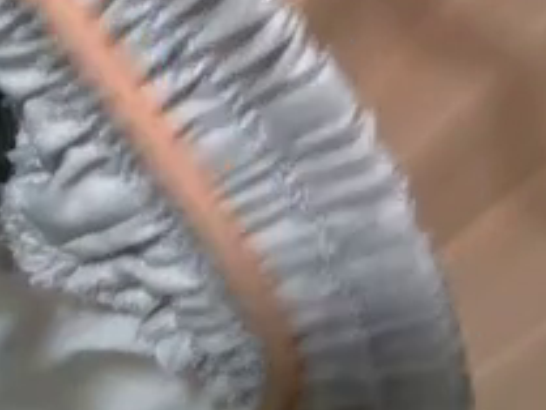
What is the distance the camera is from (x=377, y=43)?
640mm

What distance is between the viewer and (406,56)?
0.631 m

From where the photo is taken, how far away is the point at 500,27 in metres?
0.583

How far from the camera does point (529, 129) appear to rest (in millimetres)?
604

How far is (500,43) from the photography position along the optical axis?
0.588 m
